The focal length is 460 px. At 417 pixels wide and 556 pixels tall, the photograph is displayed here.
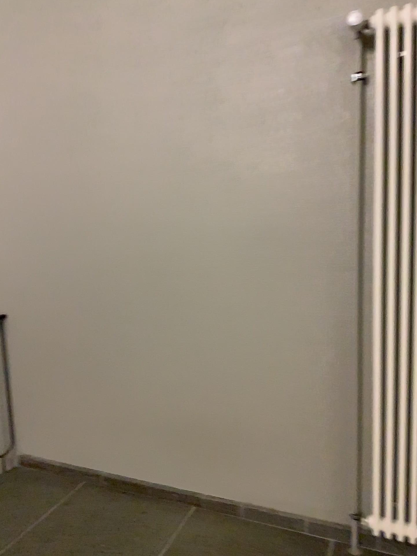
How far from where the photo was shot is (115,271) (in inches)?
93.0

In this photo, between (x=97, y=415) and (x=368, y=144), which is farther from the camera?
(x=97, y=415)

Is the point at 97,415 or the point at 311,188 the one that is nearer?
the point at 311,188

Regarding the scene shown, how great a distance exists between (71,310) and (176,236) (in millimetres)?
772

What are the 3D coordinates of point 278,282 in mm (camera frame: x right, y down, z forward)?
(305, 18, 2019)

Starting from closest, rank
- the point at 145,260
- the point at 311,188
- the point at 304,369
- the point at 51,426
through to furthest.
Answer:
the point at 311,188
the point at 304,369
the point at 145,260
the point at 51,426

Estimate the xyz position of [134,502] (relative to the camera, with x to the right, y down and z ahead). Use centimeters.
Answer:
(-37, 114, 236)

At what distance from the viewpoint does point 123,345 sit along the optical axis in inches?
94.7

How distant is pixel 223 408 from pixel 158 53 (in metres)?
1.68

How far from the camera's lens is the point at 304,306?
1.99m

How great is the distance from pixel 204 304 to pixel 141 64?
3.78 ft

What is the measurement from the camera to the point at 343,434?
1.99m

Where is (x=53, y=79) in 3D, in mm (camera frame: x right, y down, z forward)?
(-788, -1012, 2344)

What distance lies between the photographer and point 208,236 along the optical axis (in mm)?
2123

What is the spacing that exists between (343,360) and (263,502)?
82 cm

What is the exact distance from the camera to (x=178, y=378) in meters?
2.30

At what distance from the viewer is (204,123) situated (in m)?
2.05

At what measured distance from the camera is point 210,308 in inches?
85.4

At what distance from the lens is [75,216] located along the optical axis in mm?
2411

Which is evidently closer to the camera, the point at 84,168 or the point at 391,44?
the point at 391,44

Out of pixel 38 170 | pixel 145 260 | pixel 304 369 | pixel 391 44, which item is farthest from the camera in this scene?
pixel 38 170

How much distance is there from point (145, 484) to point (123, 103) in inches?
76.5

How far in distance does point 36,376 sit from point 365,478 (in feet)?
6.02
